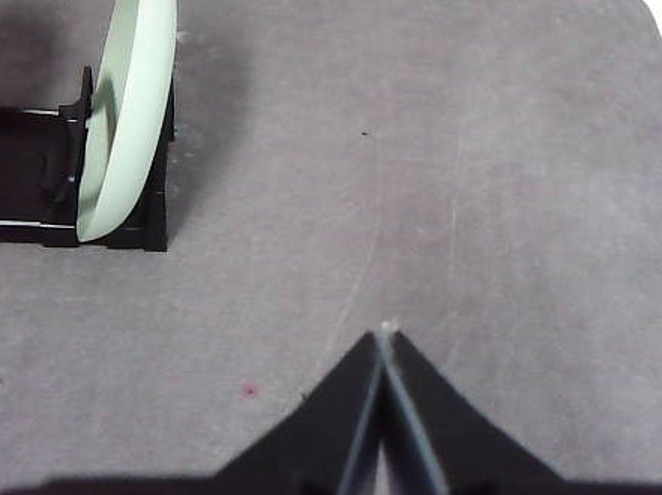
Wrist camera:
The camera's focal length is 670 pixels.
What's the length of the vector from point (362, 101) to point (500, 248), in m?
0.195m
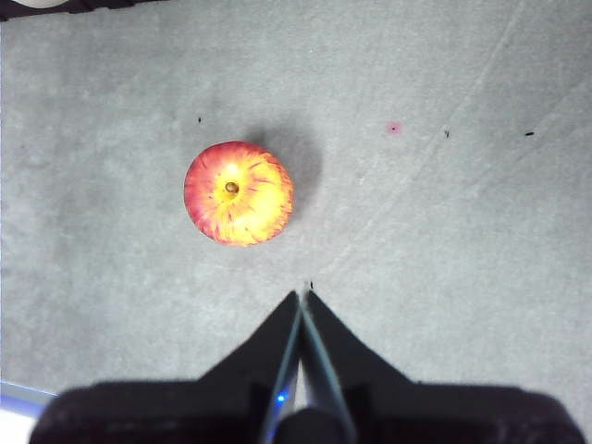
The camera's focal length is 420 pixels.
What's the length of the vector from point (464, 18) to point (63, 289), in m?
0.411m
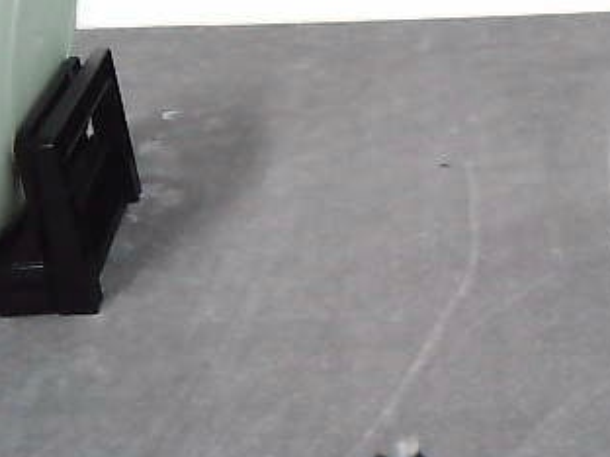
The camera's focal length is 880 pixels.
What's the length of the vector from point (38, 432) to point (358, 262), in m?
0.161m
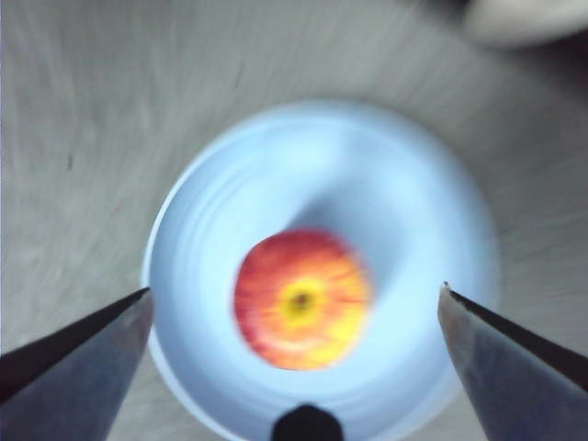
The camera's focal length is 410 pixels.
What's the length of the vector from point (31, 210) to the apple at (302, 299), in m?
0.195m
